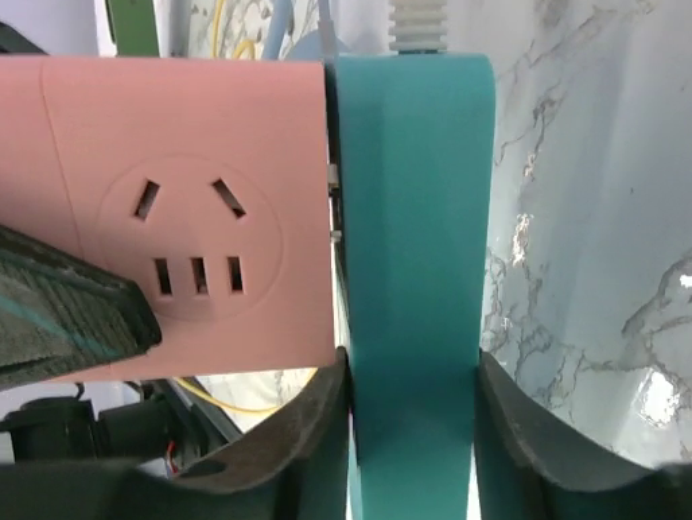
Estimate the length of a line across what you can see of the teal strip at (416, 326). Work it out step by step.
Real span ~ 2.9 cm
Endpoints: (349, 328), (479, 325)
Span in the image = sqrt((479 - 349)**2 + (328 - 325)**2) = 130 px
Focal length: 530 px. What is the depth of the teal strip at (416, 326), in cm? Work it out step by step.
Depth = focal length * real span / span in the image = 530 * 2.9 / 130 = 11.8 cm
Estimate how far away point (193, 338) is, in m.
0.106
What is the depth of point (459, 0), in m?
0.188
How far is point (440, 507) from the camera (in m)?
0.142
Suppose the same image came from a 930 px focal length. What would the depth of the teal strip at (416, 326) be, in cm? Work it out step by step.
Depth = focal length * real span / span in the image = 930 * 2.9 / 130 = 20.7 cm
